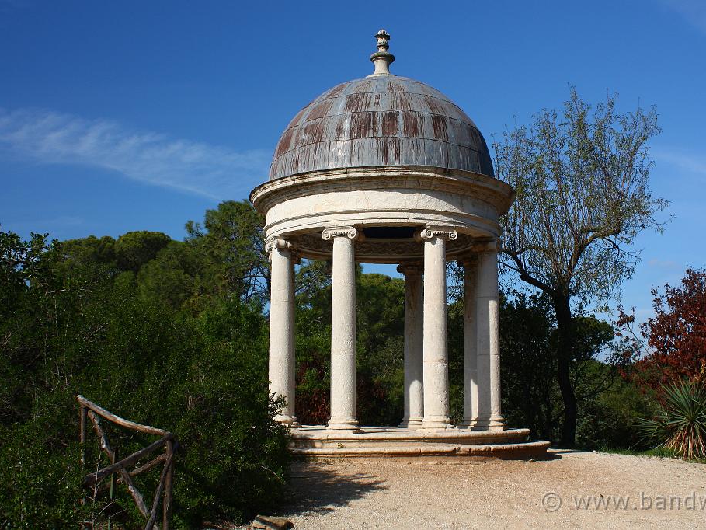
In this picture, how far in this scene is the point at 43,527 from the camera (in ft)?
39.8

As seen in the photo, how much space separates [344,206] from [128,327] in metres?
10.2

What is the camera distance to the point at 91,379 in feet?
54.0

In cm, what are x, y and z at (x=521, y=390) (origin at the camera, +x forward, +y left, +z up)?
(4075, -881, -655)

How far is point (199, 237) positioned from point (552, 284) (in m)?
29.5

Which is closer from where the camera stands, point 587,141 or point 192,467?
point 192,467

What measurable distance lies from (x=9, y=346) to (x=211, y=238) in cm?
3857

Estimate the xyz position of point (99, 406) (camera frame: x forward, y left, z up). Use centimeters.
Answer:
(1414, 458, -256)

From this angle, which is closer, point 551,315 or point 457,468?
point 457,468

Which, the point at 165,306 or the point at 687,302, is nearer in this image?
the point at 165,306

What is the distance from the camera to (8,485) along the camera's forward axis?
12.7 metres

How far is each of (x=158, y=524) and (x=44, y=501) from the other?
7.90 ft

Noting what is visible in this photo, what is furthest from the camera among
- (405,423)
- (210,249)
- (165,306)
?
(210,249)

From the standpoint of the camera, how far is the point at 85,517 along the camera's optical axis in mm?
12313

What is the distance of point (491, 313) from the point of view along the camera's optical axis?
1104 inches

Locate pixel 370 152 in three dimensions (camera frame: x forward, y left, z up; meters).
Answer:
(25.90, -0.59, 3.72)

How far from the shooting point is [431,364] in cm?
2509

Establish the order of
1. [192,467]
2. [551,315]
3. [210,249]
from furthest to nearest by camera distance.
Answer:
1. [210,249]
2. [551,315]
3. [192,467]

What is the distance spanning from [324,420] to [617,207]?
58.4ft

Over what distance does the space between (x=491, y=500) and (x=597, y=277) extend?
2074cm

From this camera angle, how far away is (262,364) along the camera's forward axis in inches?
1207

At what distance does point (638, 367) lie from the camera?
1252 inches

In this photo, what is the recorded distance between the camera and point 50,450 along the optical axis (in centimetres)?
1496
